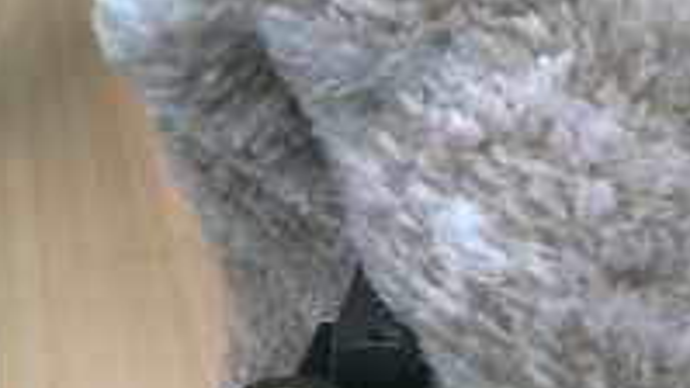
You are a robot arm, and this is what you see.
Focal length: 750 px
pixel <334, 150> to pixel <525, 306> dist (cm): 3
d(pixel <684, 109>, pixel <358, 199>) (cm): 4
pixel <334, 150> depth value (cm): 9
viewer distance to pixel <684, 109> (cm): 7
farther of pixel <358, 199> and pixel <50, 240>: pixel <50, 240>
